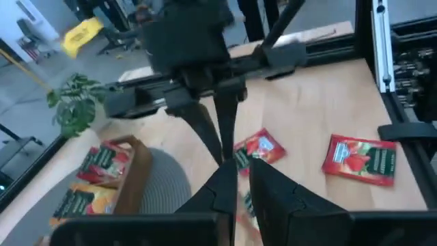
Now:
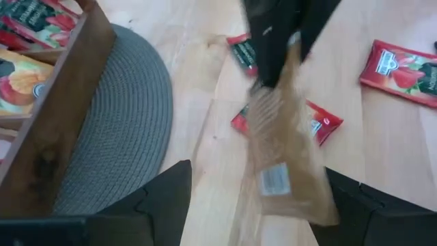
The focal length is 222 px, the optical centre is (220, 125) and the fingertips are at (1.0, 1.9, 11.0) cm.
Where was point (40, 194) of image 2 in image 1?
out of view
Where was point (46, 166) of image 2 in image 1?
out of view
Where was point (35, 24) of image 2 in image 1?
[106, 164]
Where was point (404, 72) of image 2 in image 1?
[354, 159]
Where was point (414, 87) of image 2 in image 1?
[363, 169]
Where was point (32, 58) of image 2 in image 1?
[103, 187]
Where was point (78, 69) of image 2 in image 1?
[130, 189]
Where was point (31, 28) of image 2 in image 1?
[103, 168]
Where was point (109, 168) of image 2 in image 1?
out of view
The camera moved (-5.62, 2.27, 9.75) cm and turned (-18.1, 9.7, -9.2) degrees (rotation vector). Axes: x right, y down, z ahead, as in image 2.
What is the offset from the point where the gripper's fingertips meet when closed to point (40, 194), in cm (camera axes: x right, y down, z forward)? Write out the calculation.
In image 1: out of view, so can't triangulate
Depth ~ 17.2 cm
Right of the camera ~ -14.1 cm
Down from the camera ~ 5.4 cm
Offset = (right, down, depth) - fingertips = (-14.1, 5.4, 17.2) - (1.0, 1.9, 11.0) = (-15.1, 3.5, 6.2) cm
Between the fingers? no
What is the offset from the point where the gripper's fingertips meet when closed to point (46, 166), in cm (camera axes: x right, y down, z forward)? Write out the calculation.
In image 1: out of view, so can't triangulate
Depth ~ 17.8 cm
Right of the camera ~ -14.2 cm
Down from the camera ~ 3.3 cm
Offset = (right, down, depth) - fingertips = (-14.2, 3.3, 17.8) - (1.0, 1.9, 11.0) = (-15.2, 1.4, 6.8) cm
Between the fingers? no
